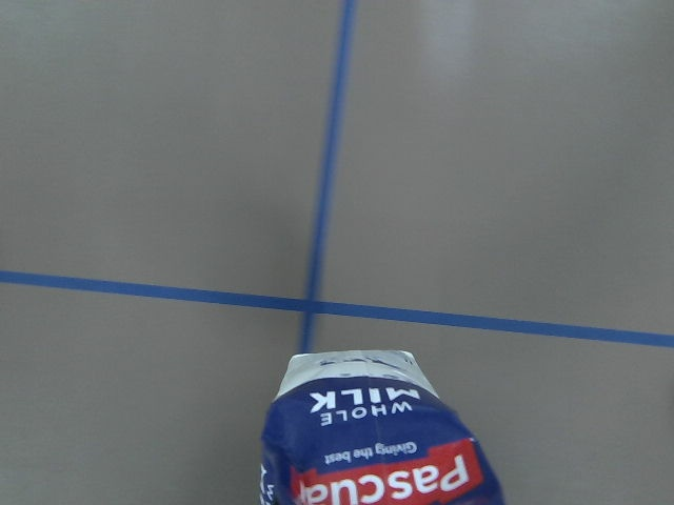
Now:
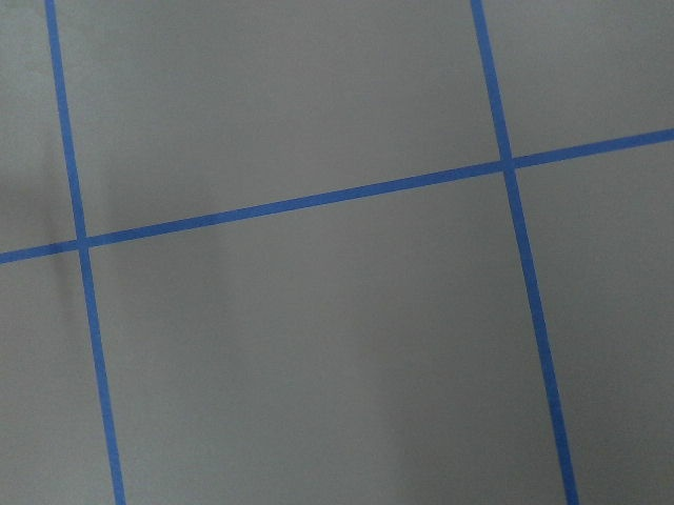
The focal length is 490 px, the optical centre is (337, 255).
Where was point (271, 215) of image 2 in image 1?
out of view
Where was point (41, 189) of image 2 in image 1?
out of view
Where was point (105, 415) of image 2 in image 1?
out of view
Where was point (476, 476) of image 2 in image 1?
out of view
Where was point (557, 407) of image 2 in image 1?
out of view
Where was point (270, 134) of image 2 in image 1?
out of view
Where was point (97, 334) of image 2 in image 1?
out of view
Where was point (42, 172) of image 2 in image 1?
out of view
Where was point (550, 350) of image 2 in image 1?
out of view
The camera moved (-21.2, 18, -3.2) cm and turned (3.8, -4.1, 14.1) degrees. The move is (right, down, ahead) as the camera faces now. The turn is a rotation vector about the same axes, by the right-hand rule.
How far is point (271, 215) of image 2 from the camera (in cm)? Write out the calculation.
Match in image 1: out of view, so can't triangulate
Estimated depth ≈ 45.1 cm
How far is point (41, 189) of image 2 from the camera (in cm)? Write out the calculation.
Match in image 1: out of view, so can't triangulate
Estimated depth ≈ 47.3 cm
